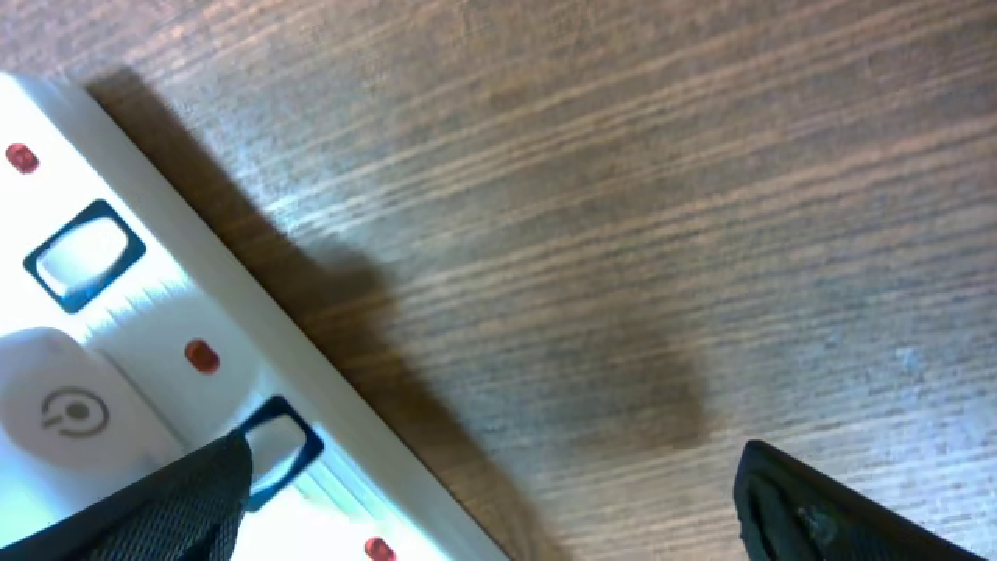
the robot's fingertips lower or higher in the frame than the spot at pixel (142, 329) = lower
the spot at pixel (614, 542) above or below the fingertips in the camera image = below
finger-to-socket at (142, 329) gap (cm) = 7.5
